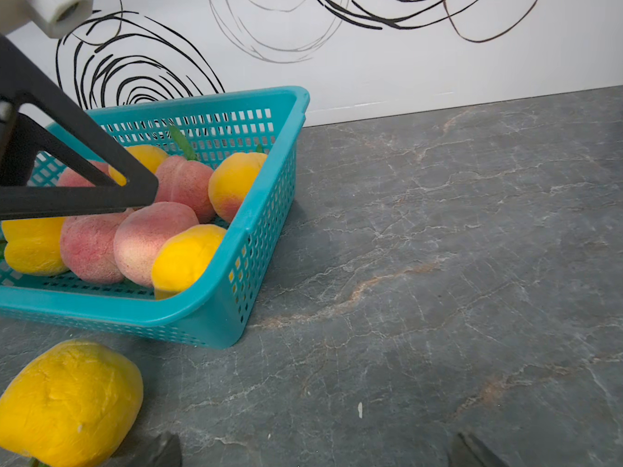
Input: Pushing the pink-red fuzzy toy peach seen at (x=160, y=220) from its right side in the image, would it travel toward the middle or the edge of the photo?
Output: The edge
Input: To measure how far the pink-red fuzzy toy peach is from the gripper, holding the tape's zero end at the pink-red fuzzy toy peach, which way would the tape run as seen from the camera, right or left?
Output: Right
